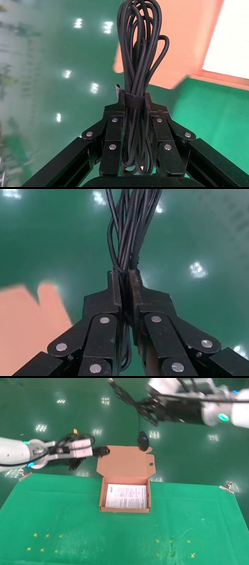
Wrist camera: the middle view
Q: Say the depth of the spot at pixel <29, 336>.
A: 581 millimetres.
Q: The spot at pixel <6, 339>: more than 700 millimetres from the lens or not? True or false?
A: False.
Q: Where along the depth axis is the spot at pixel <44, 239>, counting from the camera?
A: 829 millimetres.
Q: How much is the distance from the spot at pixel <9, 325> to the spot at pixel <37, 254>?
A: 268 millimetres.
